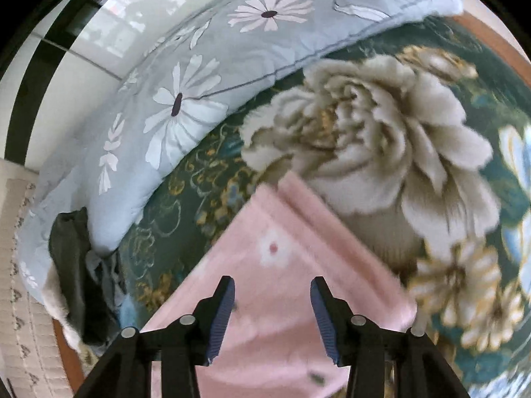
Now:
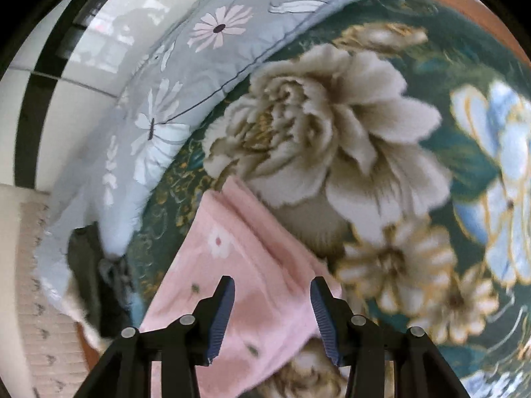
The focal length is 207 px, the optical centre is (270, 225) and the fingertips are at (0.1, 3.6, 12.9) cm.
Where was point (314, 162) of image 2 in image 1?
[389, 172]
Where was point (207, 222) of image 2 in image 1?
[260, 222]
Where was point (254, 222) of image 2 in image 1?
[324, 229]
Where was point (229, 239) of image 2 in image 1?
[293, 246]
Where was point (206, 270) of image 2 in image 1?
[249, 281]
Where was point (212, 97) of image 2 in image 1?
[262, 81]
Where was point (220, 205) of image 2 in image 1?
[280, 204]
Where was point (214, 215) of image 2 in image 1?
[274, 214]
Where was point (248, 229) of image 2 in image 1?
[318, 237]
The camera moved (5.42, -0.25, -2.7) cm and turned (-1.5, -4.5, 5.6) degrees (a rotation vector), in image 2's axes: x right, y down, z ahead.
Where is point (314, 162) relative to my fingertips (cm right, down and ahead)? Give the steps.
In image 1: (389, 172)
Lens distortion: too large to triangulate
Estimated depth: about 13.9 cm
Right of the camera: about 3.2 cm
Down from the camera: about -4.4 cm
From the fingertips = (right, down, depth) - fingertips = (3.2, -4.4, 13.9) - (0.1, 3.6, 12.9) = (3.1, -8.0, 1.0) cm
Between the fingers? no
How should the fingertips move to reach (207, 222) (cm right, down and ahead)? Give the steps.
In image 1: (260, 222)
Lens distortion: small
Corrected for the turn = (260, 222) rotated by (1.5, 4.5, -5.6) degrees = (276, 217)
Parallax in x = 276 - 207 = 69 px
Pixels from centre = 276 - 270 = 6 px
Depth = (focal length * move right - pixels from centre * move ahead) / parallax = (207 * 5.42 - 6 * (-2.7)) / 69 = (1121.94 - (-16.2)) / 69 = 1138.14 / 69 = 16.5 cm
Right of the camera: about -5.2 cm
Down from the camera: about -0.2 cm
From the fingertips = (right, down, depth) - fingertips = (-5.2, -0.2, 16.5) - (0.1, 3.6, 12.9) = (-5.3, -3.8, 3.6) cm
Between the fingers? no
